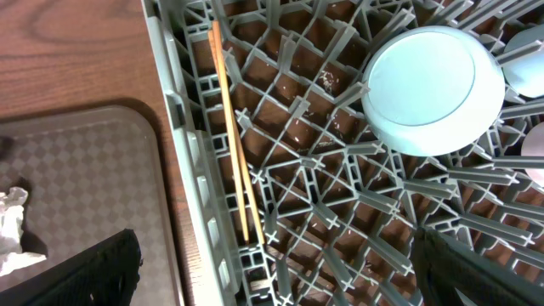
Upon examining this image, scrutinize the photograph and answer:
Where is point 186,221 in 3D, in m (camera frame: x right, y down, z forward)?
(-0.096, 0.081, 0.319)

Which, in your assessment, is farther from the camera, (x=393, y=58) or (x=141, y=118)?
(x=141, y=118)

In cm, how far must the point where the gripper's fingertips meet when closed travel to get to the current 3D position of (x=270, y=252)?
23.1

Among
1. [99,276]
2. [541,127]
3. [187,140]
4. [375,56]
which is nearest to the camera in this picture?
[99,276]

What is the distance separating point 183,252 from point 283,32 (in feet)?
0.915

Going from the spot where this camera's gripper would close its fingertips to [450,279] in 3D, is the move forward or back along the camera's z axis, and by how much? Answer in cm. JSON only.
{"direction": "back", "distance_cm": 2.5}

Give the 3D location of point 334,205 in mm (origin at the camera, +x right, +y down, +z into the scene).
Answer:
(74, 61, 314)

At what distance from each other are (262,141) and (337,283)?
0.605ft

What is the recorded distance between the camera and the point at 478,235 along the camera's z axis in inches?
12.25

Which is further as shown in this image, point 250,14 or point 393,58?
point 250,14

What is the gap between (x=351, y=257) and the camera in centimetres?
31.9

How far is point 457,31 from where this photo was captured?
21.9 cm

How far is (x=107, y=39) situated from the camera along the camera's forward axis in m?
0.324

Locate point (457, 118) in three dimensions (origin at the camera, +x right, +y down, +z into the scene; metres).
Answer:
(0.148, -0.026, 0.216)

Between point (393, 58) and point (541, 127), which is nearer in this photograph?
point (393, 58)

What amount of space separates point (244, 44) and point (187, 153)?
0.498 ft

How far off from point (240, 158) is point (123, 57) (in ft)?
0.612

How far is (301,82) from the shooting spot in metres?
0.312

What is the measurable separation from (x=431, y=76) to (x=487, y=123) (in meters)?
0.062

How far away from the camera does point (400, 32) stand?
269 millimetres

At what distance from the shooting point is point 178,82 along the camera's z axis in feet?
0.799

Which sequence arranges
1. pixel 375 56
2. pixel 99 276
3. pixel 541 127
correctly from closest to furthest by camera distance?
pixel 99 276 < pixel 375 56 < pixel 541 127

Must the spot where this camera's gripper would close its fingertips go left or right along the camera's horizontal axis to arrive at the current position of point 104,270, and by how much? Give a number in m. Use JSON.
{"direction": "left", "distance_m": 0.046}

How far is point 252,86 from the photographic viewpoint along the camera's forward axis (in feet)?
1.056

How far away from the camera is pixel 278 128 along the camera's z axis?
0.320 metres

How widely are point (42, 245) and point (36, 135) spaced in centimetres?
12.8

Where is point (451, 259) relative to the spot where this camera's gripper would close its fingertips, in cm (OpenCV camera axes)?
(4.7, -0.7, -2.4)
